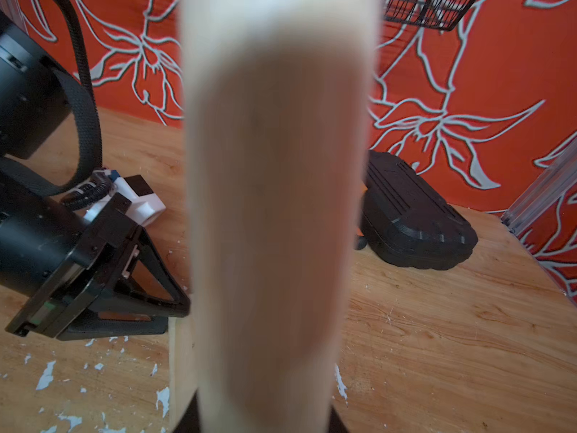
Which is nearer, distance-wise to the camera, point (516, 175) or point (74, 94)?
point (74, 94)

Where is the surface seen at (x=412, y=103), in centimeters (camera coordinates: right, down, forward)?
(24.8, -21.5, 52.5)

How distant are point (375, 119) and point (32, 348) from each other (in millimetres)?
621

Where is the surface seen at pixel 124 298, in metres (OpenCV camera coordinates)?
(-0.112, 0.052, 0.153)

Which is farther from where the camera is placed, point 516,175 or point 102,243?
point 516,175

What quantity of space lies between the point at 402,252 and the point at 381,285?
54 mm

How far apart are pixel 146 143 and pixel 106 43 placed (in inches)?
9.44

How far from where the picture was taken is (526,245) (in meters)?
0.601

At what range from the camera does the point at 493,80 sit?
0.496 meters

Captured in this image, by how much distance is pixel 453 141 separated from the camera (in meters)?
0.563

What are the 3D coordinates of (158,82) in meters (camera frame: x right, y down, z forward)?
(-0.304, -0.290, 0.524)

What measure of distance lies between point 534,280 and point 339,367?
0.428 metres

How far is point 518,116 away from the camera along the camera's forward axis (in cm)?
52.9

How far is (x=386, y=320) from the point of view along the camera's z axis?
0.320 metres

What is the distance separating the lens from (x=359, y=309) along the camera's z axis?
321 mm

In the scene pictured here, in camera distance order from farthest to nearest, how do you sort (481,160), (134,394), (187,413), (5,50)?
1. (481,160)
2. (134,394)
3. (5,50)
4. (187,413)

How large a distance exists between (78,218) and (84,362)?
124mm

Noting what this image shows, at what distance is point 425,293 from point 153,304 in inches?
14.19

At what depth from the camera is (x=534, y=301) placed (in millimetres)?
432

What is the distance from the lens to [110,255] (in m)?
0.154

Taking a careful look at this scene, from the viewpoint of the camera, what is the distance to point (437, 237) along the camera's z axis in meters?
0.368

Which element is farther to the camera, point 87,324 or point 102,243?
point 87,324

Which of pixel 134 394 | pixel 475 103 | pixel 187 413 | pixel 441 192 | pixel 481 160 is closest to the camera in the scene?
pixel 187 413
